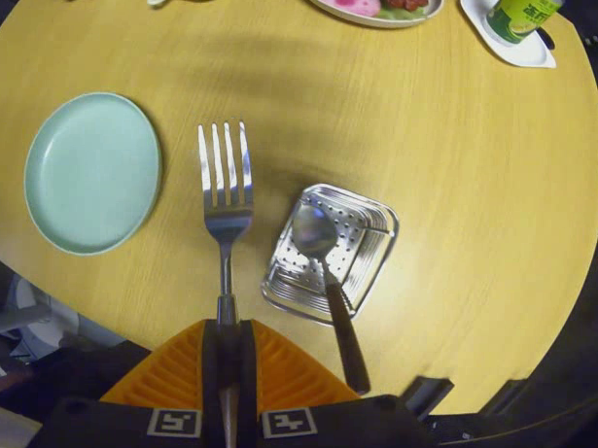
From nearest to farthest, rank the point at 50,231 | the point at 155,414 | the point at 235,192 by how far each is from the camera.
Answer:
the point at 155,414
the point at 235,192
the point at 50,231

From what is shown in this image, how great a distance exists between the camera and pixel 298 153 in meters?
0.314

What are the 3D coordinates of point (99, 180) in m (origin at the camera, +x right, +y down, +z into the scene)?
(-0.228, -0.056, 0.312)

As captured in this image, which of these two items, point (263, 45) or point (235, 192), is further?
point (263, 45)

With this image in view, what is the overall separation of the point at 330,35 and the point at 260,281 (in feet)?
1.086

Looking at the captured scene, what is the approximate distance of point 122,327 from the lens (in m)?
0.322

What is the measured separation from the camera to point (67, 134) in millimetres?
305

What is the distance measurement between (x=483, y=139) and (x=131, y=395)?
15.77 inches

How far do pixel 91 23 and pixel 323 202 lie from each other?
457 mm

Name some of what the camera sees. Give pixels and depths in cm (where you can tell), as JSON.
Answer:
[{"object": "spoon", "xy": [315, 230], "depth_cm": 29.6}, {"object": "table", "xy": [429, 159], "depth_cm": 31.6}, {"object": "fork", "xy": [226, 198], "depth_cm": 15.7}, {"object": "emptied plate", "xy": [92, 171], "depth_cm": 31.1}, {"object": "wire cutlery holder", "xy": [370, 252]}]

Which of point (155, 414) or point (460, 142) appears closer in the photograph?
point (155, 414)

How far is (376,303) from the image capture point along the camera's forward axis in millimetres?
314

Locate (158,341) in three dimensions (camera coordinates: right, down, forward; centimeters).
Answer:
(-15.5, 16.1, 32.1)

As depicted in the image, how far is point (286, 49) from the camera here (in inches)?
12.40

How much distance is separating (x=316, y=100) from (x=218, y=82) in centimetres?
11.2

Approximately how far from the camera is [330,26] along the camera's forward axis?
1.038ft

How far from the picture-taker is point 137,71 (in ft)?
1.025

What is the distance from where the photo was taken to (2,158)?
31.3cm
